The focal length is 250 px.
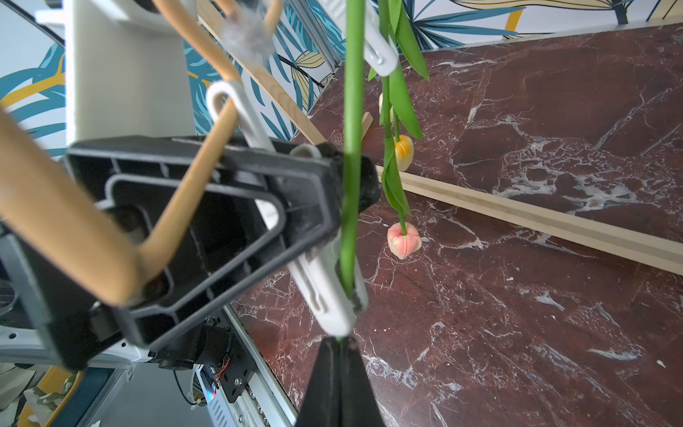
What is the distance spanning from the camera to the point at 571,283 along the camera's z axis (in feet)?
0.949

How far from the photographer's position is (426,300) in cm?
35.9

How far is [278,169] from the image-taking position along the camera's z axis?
2.40 inches

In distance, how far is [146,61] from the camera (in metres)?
0.098

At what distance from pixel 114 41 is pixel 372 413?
14.1cm

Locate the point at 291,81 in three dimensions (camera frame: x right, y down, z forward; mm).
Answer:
(-158, -387, 772)

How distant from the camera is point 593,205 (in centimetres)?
30.7

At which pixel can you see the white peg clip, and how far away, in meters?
(326, 292), 0.077 meters

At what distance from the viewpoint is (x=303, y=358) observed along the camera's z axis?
0.421 m

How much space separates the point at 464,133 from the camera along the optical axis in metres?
0.443

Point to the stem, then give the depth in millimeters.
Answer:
(350, 123), 75 millimeters

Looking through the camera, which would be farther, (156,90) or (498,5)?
(498,5)

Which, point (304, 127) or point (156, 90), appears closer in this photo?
point (156, 90)

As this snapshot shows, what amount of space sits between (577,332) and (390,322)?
20.6 centimetres

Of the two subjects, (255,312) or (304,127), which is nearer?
(304,127)

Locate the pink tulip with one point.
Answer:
[404, 241]

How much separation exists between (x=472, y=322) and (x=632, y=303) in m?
0.147

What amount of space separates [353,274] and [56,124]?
0.697 meters

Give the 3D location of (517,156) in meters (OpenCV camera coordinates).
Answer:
(0.262, -0.079, 0.378)

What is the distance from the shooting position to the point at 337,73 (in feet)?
2.524
